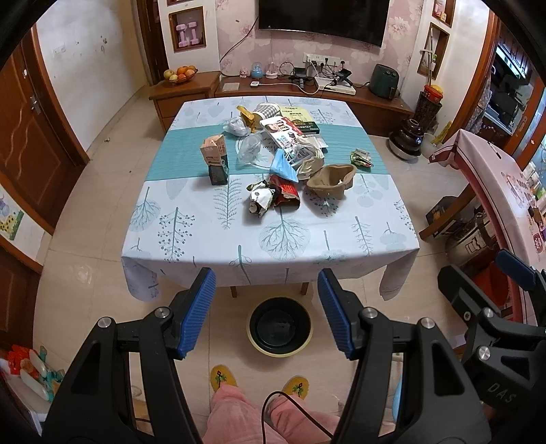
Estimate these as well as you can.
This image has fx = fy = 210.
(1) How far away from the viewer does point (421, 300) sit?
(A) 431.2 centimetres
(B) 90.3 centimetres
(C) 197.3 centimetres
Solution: B
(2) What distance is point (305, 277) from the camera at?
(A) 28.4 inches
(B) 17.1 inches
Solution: B
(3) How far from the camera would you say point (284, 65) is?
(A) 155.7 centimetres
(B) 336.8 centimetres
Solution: A
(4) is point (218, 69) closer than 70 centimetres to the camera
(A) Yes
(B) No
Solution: B
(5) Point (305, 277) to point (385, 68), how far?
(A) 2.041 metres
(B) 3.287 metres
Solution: A
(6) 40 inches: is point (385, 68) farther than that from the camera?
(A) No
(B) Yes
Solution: B
